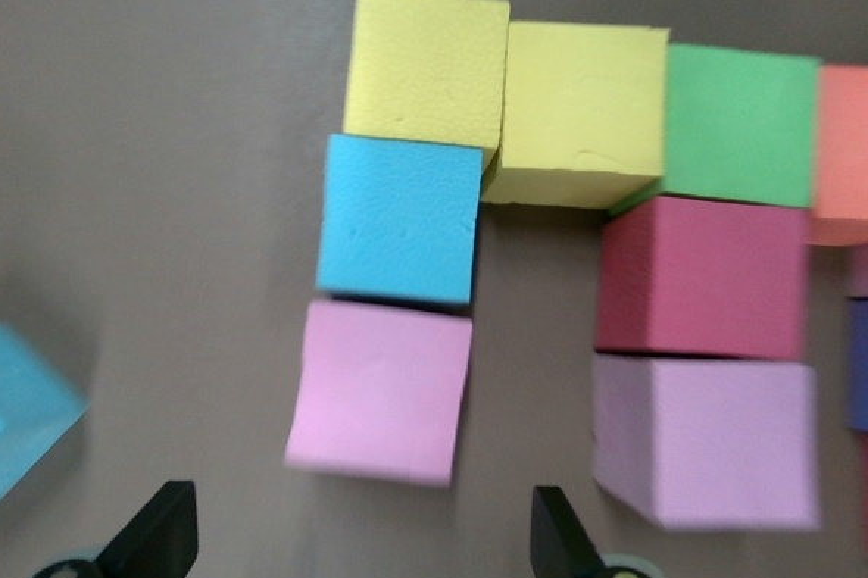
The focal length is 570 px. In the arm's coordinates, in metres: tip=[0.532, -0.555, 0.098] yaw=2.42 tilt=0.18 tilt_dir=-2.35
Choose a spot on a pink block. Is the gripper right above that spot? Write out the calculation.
Pink block: at (702, 278)
Going straight down, the gripper lands at: (372, 480)
Gap right in the image: about 0.127 m
Gap up in the image: about 0.073 m
Image right, in the arm's axes = (cos(yaw), sin(yaw)) = (cos(2.42), sin(2.42)) = (-0.751, 0.661)
Image up, in the arm's axes = (-sin(yaw), cos(yaw)) = (-0.661, -0.751)
Move = gap right * image right + gap up * image up = 0.127 * (-0.751, 0.661) + 0.073 * (-0.661, -0.751) = (-0.144, 0.029) m
Target = tip + move = (0.532, -0.555) + (-0.144, 0.029) = (0.388, -0.526) m
Distance to move = sqrt((-0.144)^2 + 0.029^2) = 0.147 m
Lined up (within 0.02 m)? 0.147 >= 0.02, so no
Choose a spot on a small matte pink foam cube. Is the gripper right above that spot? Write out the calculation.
Small matte pink foam cube: at (706, 441)
Going straight down, the gripper lands at: (372, 480)
Gap right in the image: about 0.125 m
Gap up in the image: about 0.013 m
Image right, in the arm's axes = (cos(yaw), sin(yaw)) = (cos(2.42), sin(2.42)) = (-0.751, 0.661)
Image up, in the arm's axes = (-sin(yaw), cos(yaw)) = (-0.661, -0.751)
Move = gap right * image right + gap up * image up = 0.125 * (-0.751, 0.661) + 0.013 * (-0.661, -0.751) = (-0.102, 0.073) m
Target = tip + move = (0.532, -0.555) + (-0.102, 0.073) = (0.430, -0.482) m
Distance to move = sqrt((-0.102)^2 + 0.073^2) = 0.125 m
Lined up (within 0.02 m)? 0.125 >= 0.02, so no
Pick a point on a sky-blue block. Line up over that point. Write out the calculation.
Sky-blue block: at (402, 199)
Going straight down, the gripper lands at: (372, 480)
Gap right in the image: about 0.013 m
Gap up in the image: about 0.105 m
Image right, in the arm's axes = (cos(yaw), sin(yaw)) = (cos(2.42), sin(2.42)) = (-0.751, 0.661)
Image up, in the arm's axes = (-sin(yaw), cos(yaw)) = (-0.661, -0.751)
Move = gap right * image right + gap up * image up = 0.013 * (-0.751, 0.661) + 0.105 * (-0.661, -0.751) = (-0.079, -0.070) m
Target = tip + move = (0.532, -0.555) + (-0.079, -0.070) = (0.453, -0.625) m
Distance to move = sqrt((-0.079)^2 + (-0.070)^2) = 0.106 m
Already lined up (within 0.02 m)? 0.106 >= 0.02, so no
